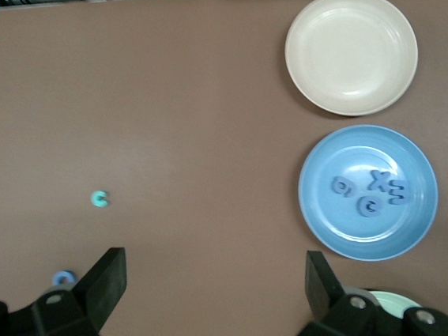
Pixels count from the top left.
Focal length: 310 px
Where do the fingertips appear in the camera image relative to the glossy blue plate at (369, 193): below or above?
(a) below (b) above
a
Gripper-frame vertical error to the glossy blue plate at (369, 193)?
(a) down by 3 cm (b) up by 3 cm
a
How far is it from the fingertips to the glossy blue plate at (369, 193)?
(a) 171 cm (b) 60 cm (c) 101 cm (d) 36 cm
d
